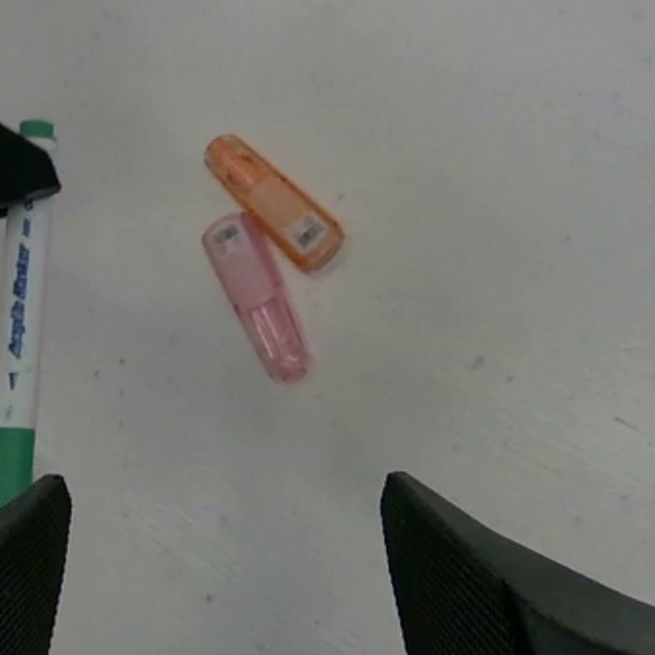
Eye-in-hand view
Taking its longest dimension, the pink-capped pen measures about 8 cm.
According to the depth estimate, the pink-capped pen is 36 cm from the camera.
